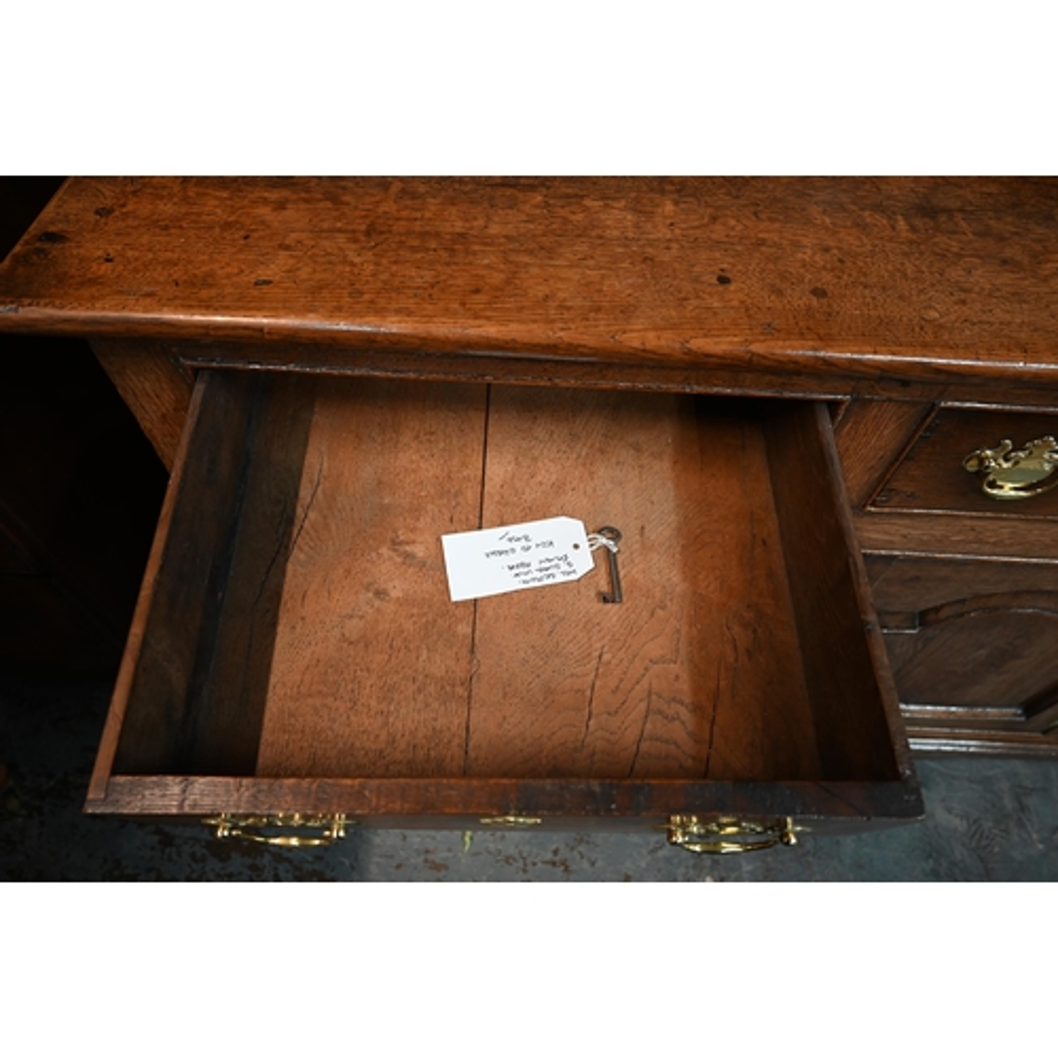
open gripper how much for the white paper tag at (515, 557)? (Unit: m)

0.051 metres

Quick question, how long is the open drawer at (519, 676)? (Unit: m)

0.546 metres

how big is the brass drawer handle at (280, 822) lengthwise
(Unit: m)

0.090 metres

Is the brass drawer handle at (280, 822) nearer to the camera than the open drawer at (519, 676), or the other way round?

The brass drawer handle

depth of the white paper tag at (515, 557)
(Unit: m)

0.836 metres

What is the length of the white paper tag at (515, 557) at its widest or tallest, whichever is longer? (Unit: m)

0.114 metres

